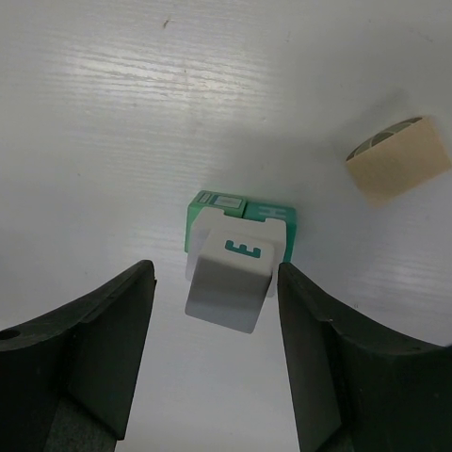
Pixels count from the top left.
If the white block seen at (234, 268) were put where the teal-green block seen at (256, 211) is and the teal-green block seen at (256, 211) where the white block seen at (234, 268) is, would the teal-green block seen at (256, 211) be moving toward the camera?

Yes

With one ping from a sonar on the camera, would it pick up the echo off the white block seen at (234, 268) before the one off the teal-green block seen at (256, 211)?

Yes

